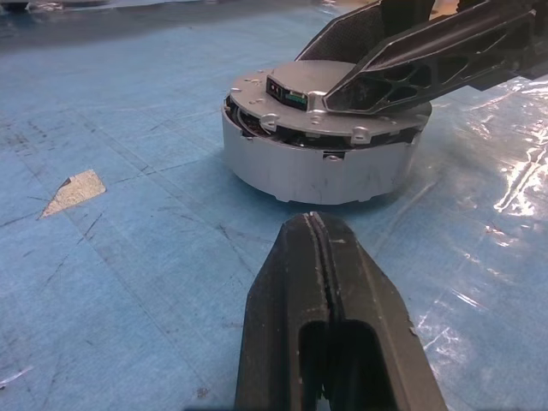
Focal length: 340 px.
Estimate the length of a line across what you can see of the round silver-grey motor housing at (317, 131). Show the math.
Physical span ≈ 8.3 cm
Edge pixels: (222, 122), (418, 141)
Span in pixels = √((418 - 222)² + (141 - 122)²) = 197 px
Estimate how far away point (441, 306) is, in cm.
11.1
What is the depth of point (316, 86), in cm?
14.2
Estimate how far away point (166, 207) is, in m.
0.150
